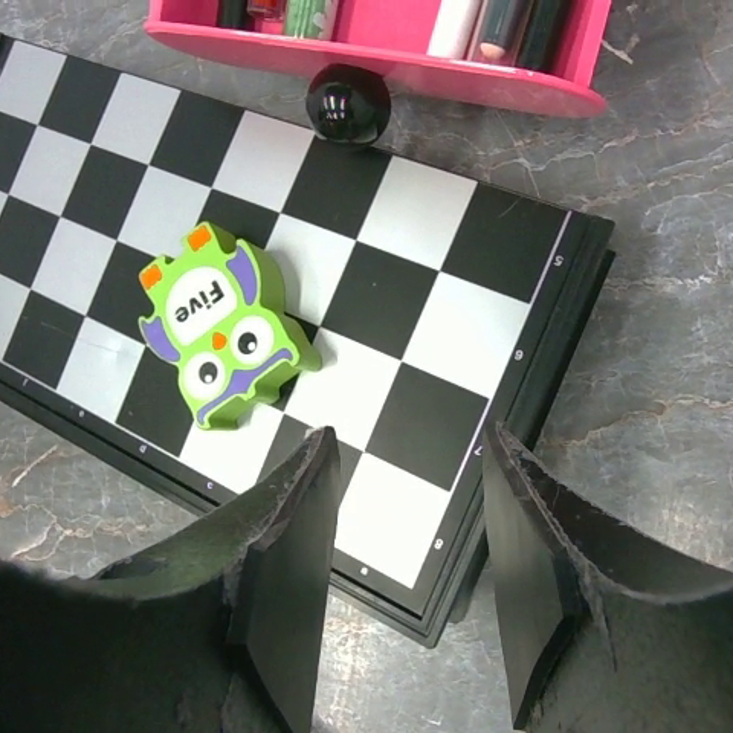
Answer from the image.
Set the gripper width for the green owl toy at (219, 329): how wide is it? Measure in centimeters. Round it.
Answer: 5 centimetres
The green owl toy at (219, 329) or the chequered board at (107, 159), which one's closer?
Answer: The green owl toy
